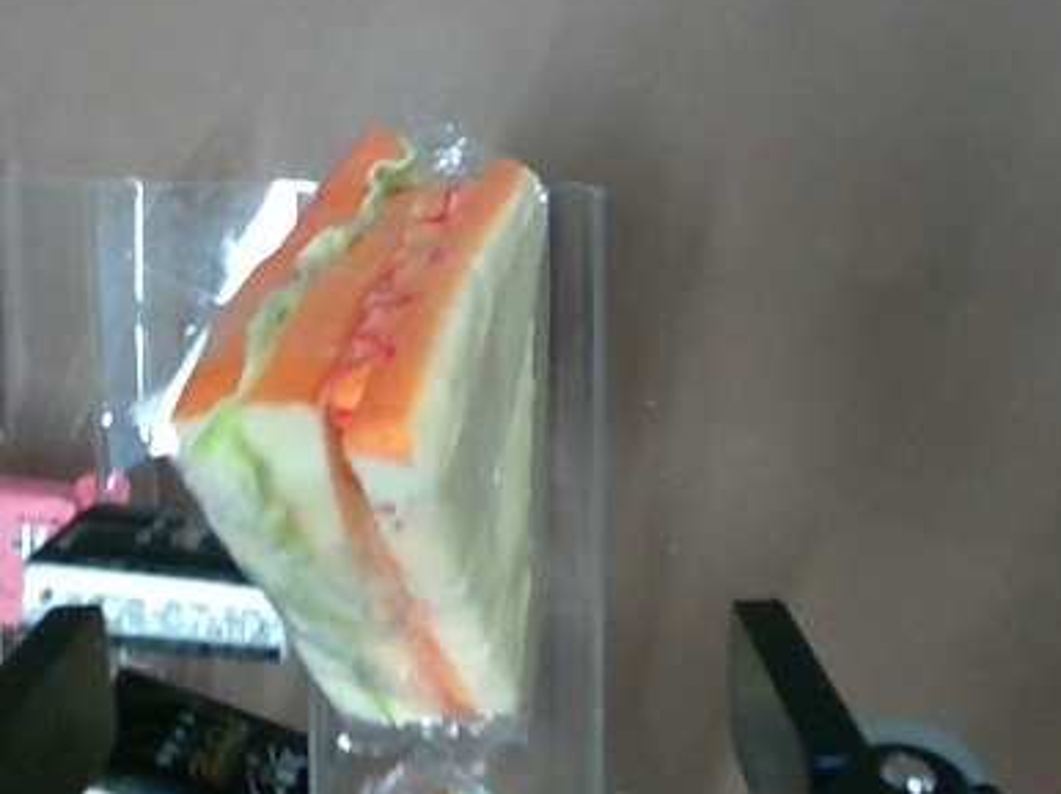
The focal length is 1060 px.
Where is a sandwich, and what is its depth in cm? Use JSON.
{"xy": [353, 410], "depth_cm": 17.0}
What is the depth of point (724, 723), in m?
0.433
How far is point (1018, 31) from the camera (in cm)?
40.8
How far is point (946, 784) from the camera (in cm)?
9.4
